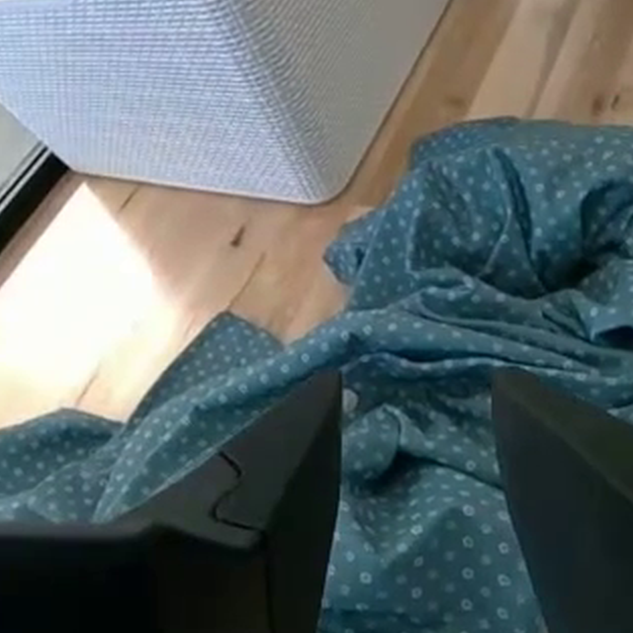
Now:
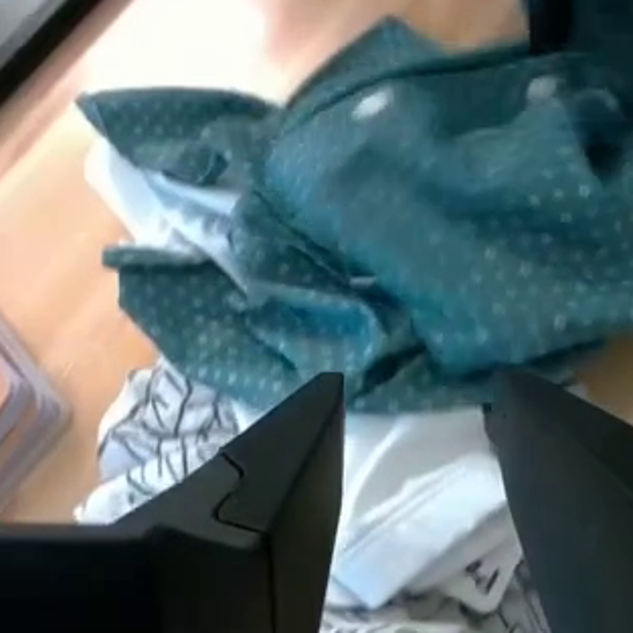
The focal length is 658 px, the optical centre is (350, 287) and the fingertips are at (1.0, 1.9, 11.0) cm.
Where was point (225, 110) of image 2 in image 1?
[66, 440]
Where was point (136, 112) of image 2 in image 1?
out of view
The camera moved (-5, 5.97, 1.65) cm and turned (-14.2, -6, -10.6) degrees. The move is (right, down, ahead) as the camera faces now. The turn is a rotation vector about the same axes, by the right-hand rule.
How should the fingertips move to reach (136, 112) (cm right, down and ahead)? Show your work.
Match in image 1: out of view, so can't triangulate
Estimated depth ≈ 32.1 cm
Right of the camera = (x − centre x) × depth ÷ focal length = (136 − 350) × 32.1 ÷ 658 = -10.4 cm
Down from the camera = (y − centre y) × depth ÷ focal length = (112 − 287) × 32.1 ÷ 658 = -8.5 cm
Offset = (right, down, depth) − fingertips = (-10.4, -8.5, 32.1) − (1.0, 1.9, 11.0) = (-11.4, -10.4, 21.1) cm
Between the fingers? no
